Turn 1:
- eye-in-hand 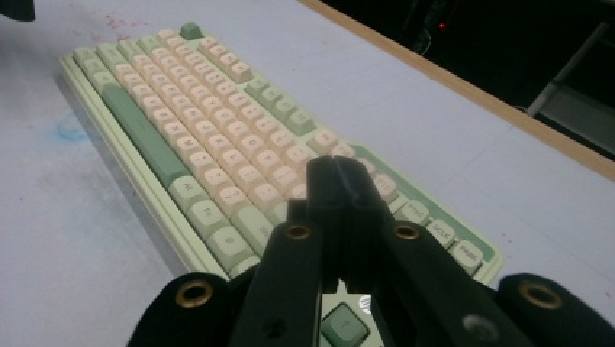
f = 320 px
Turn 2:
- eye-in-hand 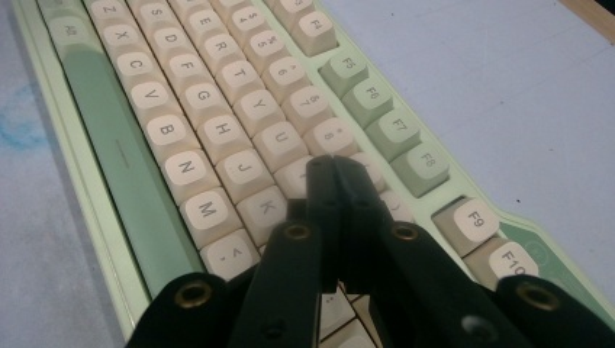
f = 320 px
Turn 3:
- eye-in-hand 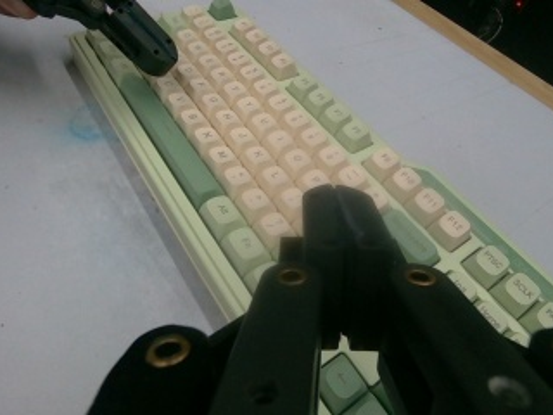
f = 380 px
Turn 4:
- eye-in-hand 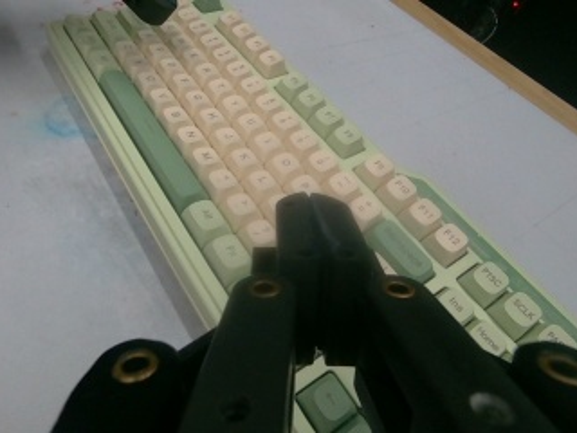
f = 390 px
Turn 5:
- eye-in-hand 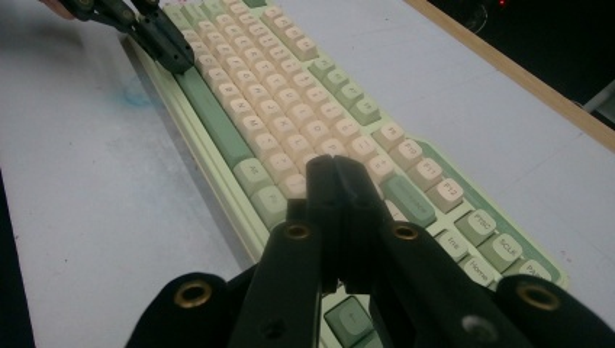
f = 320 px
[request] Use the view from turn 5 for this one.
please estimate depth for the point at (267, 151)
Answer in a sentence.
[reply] The z-distance from the camera to the point at (267, 151) is 203 mm.
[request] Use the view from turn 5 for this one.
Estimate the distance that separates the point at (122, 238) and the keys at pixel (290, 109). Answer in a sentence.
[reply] Taking depth into account, the point at (122, 238) and the keys at pixel (290, 109) are 137 mm apart.
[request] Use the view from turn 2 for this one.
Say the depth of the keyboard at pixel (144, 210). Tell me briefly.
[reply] The depth of the keyboard at pixel (144, 210) is 109 mm.
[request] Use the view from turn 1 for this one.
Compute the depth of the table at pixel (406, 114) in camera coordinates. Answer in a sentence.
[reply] The z-distance from the camera to the table at pixel (406, 114) is 355 mm.
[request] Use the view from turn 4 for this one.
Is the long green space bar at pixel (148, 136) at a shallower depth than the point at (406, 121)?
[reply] Yes.
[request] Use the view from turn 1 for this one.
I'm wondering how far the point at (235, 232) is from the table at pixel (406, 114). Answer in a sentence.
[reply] The point at (235, 232) lies at a distance from the table at pixel (406, 114) of about 254 mm.
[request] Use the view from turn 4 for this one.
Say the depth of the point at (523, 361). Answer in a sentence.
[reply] The point at (523, 361) lies at roughly 60 mm from the camera.
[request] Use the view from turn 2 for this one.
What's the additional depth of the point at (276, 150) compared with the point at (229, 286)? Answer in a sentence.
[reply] Seen from the camera, the point at (276, 150) lies further off than the point at (229, 286) by about 62 mm.
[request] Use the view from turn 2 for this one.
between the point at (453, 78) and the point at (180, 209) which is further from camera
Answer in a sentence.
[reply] Of the point at (453, 78) and the point at (180, 209), the more distant from the viewpoint is the point at (453, 78).
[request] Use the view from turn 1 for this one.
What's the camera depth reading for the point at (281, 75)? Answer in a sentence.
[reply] The point at (281, 75) appears at a camera distance of 367 mm.
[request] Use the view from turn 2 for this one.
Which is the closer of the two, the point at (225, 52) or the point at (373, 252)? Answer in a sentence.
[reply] Comparing the point at (225, 52) with the point at (373, 252), the nearer to the camera is the point at (373, 252).
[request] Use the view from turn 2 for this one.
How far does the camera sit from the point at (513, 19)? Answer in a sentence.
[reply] The image puts the point at (513, 19) at a depth of 257 mm.
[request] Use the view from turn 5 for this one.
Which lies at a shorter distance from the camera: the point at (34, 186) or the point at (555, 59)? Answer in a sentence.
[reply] Between the point at (34, 186) and the point at (555, 59), the lens is nearest to the point at (34, 186).
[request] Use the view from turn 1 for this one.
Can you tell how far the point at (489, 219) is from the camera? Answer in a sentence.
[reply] The point at (489, 219) lies at roughly 263 mm from the camera.
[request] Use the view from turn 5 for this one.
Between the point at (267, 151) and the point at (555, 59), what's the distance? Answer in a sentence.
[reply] In the real scene, the point at (267, 151) and the point at (555, 59) are separated by 1796 mm, point to point.
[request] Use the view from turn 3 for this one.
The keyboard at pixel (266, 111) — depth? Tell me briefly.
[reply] The keyboard at pixel (266, 111) sits 255 mm from the camera.
